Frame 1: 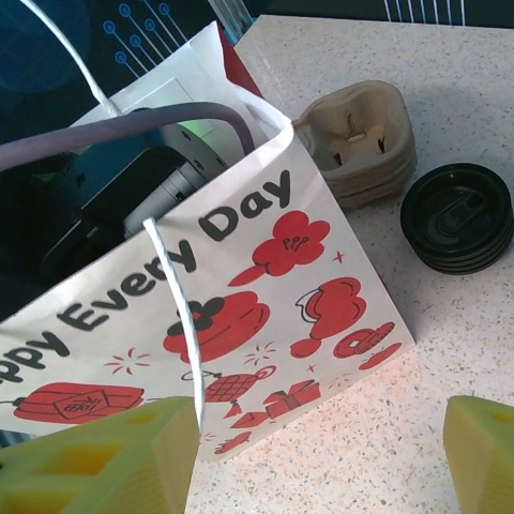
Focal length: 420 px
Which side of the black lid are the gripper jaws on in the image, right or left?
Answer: Left.
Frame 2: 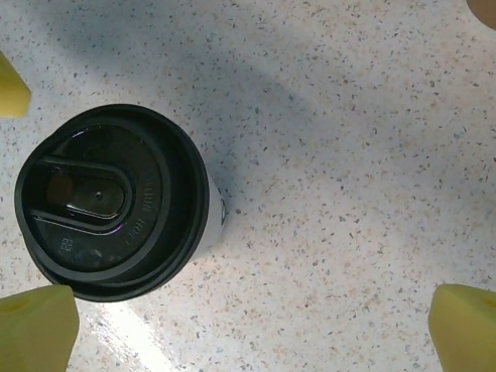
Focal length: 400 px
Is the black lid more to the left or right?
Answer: Left.
